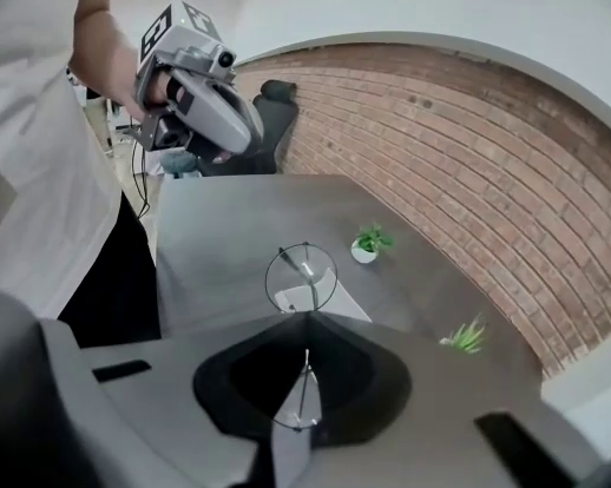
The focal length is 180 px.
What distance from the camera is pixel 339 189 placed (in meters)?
0.705

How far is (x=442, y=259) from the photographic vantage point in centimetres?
53.0

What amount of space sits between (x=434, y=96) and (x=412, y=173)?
315 millimetres

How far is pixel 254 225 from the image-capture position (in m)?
0.420

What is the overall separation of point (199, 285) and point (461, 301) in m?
0.643

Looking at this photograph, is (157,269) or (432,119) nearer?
(157,269)

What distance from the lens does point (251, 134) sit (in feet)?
0.394

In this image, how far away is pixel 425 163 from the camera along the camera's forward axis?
54.6 cm

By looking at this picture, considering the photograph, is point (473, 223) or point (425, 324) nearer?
point (425, 324)

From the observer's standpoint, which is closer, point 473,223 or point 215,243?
point 215,243

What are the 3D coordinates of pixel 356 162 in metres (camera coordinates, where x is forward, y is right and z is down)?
(0.815, 0.258, -0.408)

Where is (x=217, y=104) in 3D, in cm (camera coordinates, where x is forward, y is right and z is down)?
(10.7, -7.0, -10.8)

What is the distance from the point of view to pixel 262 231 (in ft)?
1.355

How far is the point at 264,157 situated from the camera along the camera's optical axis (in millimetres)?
1213

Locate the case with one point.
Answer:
(339, 304)

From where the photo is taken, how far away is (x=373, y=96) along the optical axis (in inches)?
24.79

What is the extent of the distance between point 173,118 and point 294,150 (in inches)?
50.79

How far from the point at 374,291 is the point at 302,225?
241 mm
